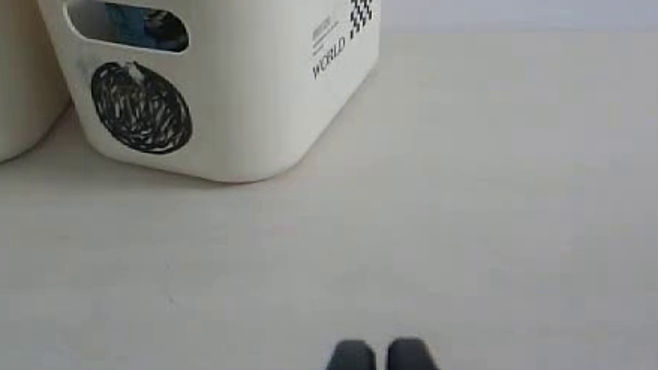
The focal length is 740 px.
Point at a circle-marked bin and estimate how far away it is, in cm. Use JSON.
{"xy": [234, 108], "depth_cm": 42.9}
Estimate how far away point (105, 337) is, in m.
0.36
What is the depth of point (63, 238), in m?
0.43
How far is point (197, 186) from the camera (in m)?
0.47
